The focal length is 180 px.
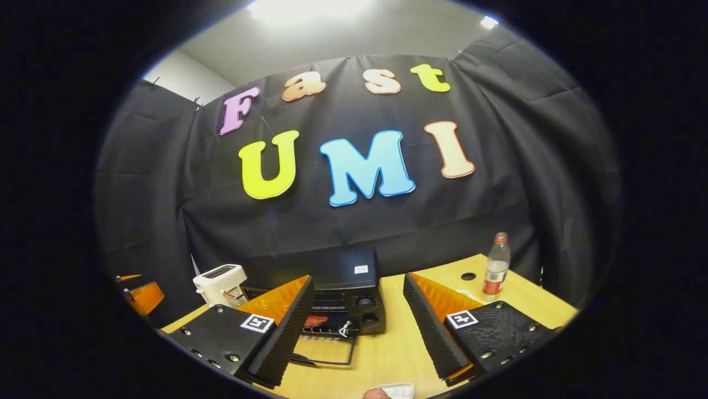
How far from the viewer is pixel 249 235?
68.3cm

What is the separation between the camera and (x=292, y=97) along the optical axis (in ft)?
2.215

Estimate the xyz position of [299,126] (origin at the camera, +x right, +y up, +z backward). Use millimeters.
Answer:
(-242, 377, -672)

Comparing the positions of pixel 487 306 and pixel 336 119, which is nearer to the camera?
pixel 487 306

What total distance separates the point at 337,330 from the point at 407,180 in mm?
581

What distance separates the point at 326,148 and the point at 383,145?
22.4 centimetres

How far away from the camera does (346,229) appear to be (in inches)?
25.55

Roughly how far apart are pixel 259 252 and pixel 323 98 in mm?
831

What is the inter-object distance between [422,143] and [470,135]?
25.4cm

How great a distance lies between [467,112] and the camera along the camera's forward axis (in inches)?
24.21

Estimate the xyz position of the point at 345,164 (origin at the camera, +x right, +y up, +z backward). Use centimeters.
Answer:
(-3.9, 16.4, -65.4)

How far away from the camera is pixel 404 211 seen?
63.1 centimetres

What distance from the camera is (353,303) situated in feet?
0.937

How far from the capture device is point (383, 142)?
64.4 centimetres

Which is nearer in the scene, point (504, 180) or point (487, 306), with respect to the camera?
point (487, 306)

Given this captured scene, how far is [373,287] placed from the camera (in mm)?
281

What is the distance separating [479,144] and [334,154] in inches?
25.15

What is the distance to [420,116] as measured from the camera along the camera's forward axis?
636 millimetres

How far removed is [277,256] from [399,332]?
22.64 inches

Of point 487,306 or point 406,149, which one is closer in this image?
point 487,306

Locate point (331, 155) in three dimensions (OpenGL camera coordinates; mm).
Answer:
(-93, 209, -659)
